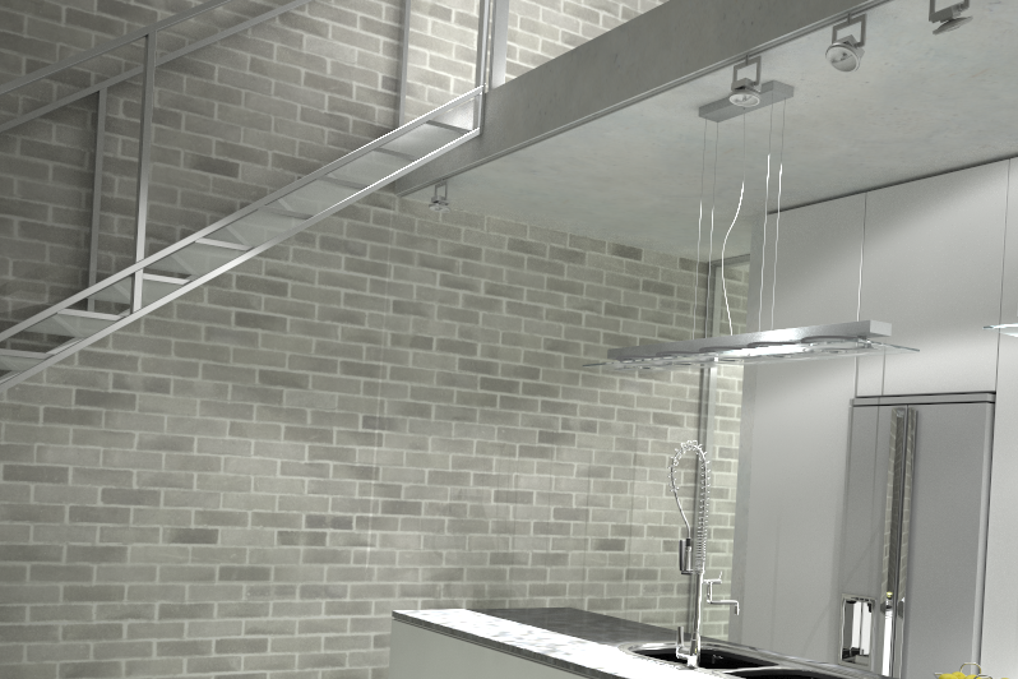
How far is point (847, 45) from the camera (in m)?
3.31
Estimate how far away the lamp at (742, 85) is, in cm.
373.4
